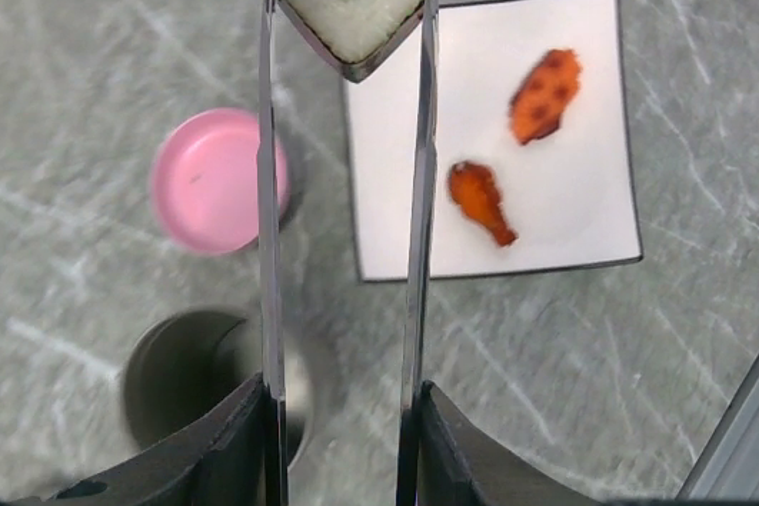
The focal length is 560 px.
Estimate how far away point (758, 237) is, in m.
0.438
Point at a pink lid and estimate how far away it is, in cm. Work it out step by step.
Pixel: (205, 169)
Opposite edges: (204, 253), (206, 112)
Apparent size = √((206 − 204)² + (253 − 112)²) = 141 px
True size ≈ 10.9 cm
Distance from the camera = focal length × true size ÷ apparent size = 560 × 10.9 ÷ 141 = 43.3 cm
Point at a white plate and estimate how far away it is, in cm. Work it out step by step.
Pixel: (566, 182)
Opposite edges: (511, 2), (537, 268)
Apparent size = √((537 − 511)² + (268 − 2)²) = 267 px
True size ≈ 20.9 cm
Distance from the camera = focal length × true size ÷ apparent size = 560 × 20.9 ÷ 267 = 43.8 cm
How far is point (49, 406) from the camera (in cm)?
45.5
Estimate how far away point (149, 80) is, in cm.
45.8
